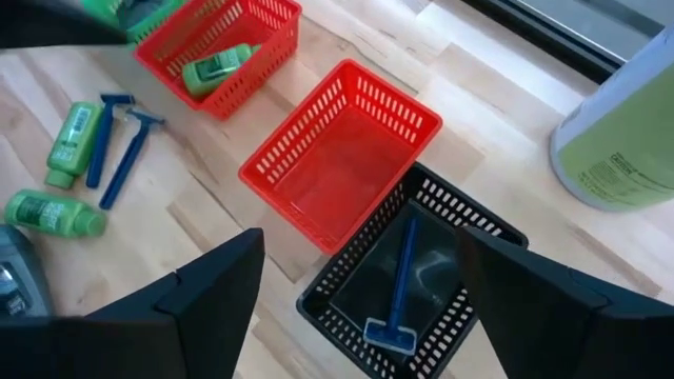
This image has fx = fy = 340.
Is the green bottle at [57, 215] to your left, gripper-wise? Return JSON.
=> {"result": true}
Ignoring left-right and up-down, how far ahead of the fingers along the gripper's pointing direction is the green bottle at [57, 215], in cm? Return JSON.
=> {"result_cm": 21.2}
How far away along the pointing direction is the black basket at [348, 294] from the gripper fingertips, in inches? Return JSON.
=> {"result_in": 6.3}
